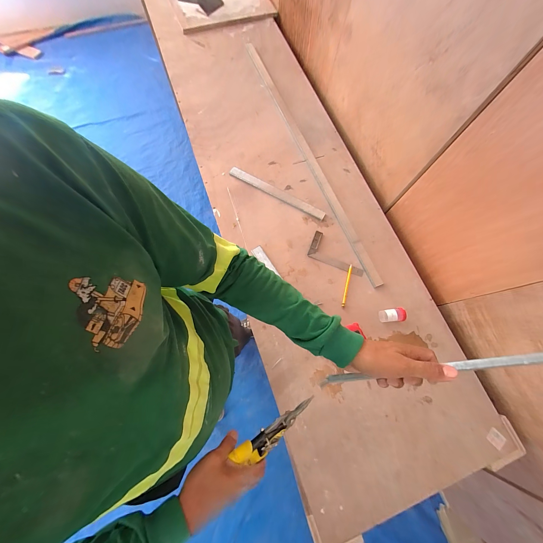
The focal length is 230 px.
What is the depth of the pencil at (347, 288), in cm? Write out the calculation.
Opposite edges: (351, 264), (342, 308)
Actual span across the view ≈ 14.8 cm
Apparent span = √((351 − 342)² + (308 − 264)²) = 45 px
Depth = focal length × actual span / apparent span = 230 × 14.8 / 45 = 75.6 cm
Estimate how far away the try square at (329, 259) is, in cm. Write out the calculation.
Opposite edges: (308, 248), (363, 271)
Actual span across the view ≈ 20.4 cm
Apparent span = √((363 − 308)² + (271 − 248)²) = 60 px
Depth = focal length × actual span / apparent span = 230 × 20.4 / 60 = 78.2 cm
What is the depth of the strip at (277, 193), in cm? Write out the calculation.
Opposite edges: (231, 170), (324, 217)
Actual span across the view ≈ 39.0 cm
Apparent span = √((324 − 231)² + (217 − 170)²) = 104 px
Depth = focal length × actual span / apparent span = 230 × 39.0 / 104 = 86.2 cm
